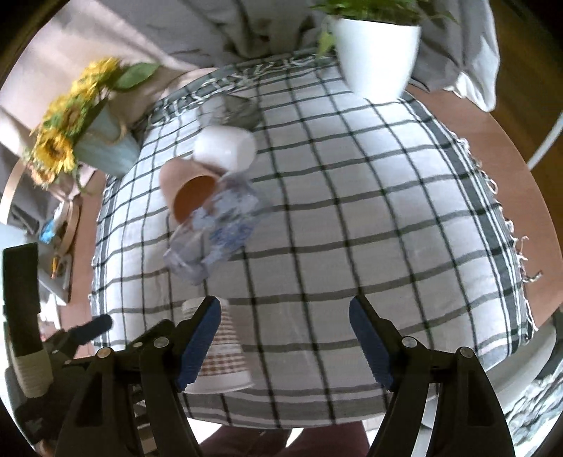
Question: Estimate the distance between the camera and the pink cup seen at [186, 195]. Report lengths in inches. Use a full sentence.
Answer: In camera coordinates, the pink cup seen at [186, 195] has a depth of 8.7 inches.

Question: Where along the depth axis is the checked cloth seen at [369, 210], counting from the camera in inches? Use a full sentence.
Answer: The checked cloth seen at [369, 210] has a depth from the camera of 9.2 inches.

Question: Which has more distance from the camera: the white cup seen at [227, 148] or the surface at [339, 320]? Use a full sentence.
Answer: For the surface at [339, 320] versus the white cup seen at [227, 148], the deeper object is the white cup seen at [227, 148].

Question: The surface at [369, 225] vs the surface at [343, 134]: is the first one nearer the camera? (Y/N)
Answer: Y

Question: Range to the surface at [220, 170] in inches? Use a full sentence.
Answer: The range from the camera to the surface at [220, 170] is 10.2 inches.

